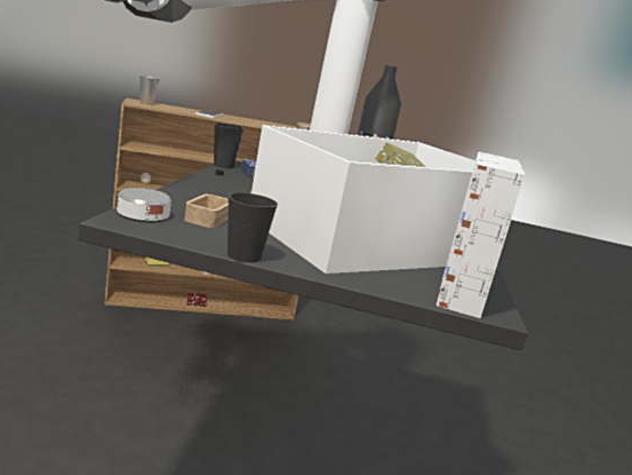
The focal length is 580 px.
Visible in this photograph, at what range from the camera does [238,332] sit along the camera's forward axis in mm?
2308

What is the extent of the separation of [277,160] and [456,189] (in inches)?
11.88

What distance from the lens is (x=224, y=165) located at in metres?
1.42

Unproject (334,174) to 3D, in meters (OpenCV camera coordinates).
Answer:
(0.027, -0.092, 0.844)

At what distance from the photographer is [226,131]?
138.9 cm

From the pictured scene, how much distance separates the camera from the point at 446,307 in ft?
2.70

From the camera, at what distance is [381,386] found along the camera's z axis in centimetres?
213.0

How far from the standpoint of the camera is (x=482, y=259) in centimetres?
79.2

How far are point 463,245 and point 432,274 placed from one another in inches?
6.75

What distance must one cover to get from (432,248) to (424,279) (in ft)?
0.25

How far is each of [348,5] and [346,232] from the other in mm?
534

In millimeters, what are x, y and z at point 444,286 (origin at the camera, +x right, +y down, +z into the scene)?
(180, 69, 816)

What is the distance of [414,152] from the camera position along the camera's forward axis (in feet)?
4.03

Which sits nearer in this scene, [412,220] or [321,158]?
[321,158]

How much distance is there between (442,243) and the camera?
3.235 ft

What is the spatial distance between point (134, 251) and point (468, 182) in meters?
0.55

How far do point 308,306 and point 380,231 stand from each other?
5.985ft

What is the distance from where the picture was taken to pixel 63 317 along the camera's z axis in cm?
215.0

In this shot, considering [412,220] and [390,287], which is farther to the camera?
[412,220]

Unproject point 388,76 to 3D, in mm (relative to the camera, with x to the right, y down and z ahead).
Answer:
(166, -372, 1343)
